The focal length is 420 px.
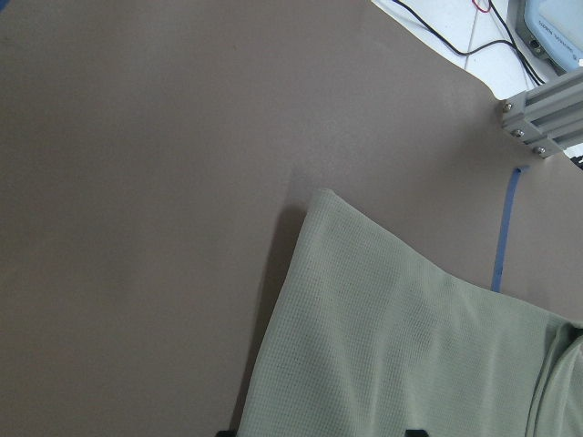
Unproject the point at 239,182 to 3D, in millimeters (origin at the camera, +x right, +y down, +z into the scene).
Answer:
(-33, -24, 267)

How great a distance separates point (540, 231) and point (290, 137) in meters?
0.271

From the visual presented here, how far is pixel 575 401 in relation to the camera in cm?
37.9

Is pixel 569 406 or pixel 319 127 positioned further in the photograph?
pixel 569 406

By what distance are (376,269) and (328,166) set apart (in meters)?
0.081

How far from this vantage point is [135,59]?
0.821 feet

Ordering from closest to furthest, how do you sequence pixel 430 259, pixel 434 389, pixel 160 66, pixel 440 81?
pixel 160 66
pixel 434 389
pixel 430 259
pixel 440 81

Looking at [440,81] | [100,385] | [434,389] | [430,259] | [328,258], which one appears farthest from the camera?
[440,81]

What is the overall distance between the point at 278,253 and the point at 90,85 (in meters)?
0.146

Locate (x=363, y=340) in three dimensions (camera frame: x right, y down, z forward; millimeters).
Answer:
(48, 80, 286)

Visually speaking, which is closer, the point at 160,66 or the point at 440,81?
the point at 160,66

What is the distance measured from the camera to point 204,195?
0.835 ft

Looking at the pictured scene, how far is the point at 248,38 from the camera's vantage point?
0.951 ft

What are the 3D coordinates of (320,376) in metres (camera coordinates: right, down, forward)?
(0.018, 0.098, 0.266)

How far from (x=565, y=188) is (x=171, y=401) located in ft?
1.387

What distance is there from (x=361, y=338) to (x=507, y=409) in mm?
154

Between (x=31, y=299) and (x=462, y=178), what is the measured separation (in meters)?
0.324

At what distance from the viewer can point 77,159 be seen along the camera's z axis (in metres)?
0.226

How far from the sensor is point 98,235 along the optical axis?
224 millimetres

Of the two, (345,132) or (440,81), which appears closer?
(345,132)

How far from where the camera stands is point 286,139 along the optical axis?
0.289 metres

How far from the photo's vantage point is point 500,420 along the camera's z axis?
1.090ft

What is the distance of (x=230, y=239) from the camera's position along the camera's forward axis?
0.843ft
